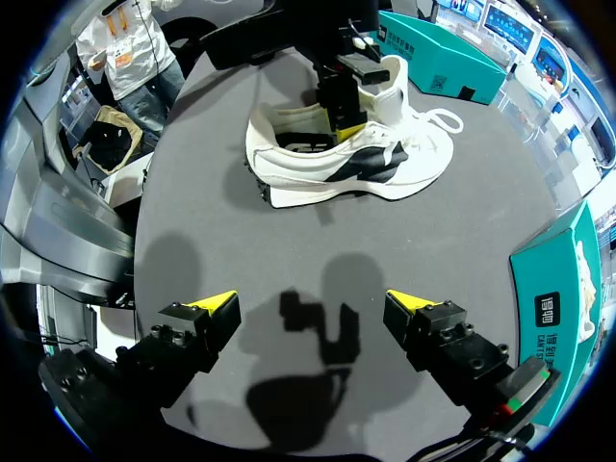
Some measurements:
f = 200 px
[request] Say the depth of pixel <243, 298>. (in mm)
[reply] 221 mm
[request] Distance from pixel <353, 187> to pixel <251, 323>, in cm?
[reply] 20.8 cm
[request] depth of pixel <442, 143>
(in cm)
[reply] 23.4 cm
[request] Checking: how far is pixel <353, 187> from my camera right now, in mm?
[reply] 250 mm
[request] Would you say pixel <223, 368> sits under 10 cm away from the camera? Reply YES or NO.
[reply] NO
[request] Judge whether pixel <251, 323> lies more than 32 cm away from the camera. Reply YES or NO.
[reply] NO
